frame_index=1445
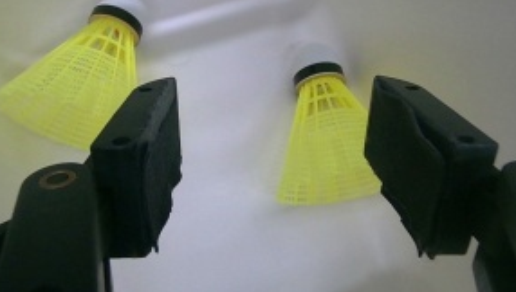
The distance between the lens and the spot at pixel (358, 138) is 17.7 cm.
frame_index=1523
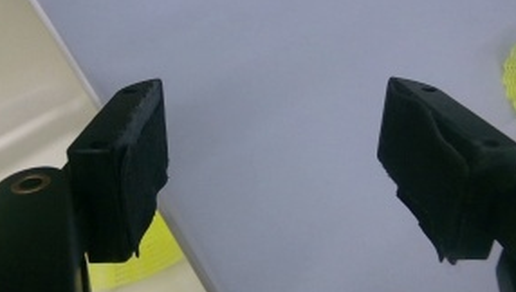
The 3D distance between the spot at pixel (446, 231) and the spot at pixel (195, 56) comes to 22.7 cm.
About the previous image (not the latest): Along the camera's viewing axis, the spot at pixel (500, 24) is 17.8 cm out.
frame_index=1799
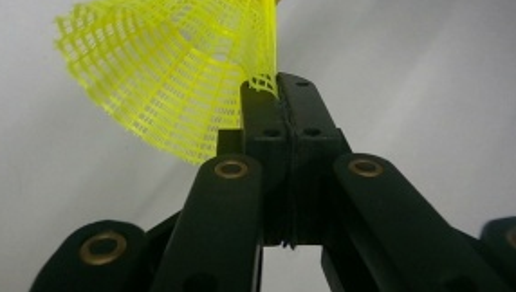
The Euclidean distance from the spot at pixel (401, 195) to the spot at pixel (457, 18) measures 18.6 cm.
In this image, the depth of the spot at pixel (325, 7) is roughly 20.7 cm.
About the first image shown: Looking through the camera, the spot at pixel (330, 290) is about 21.9 cm away.
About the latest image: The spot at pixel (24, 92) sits 18.3 cm from the camera.
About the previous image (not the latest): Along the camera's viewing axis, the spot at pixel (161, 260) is 23.6 cm out.
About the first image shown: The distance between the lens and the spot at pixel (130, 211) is 7.9 cm.
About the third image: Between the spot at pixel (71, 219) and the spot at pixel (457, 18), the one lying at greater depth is the spot at pixel (457, 18).
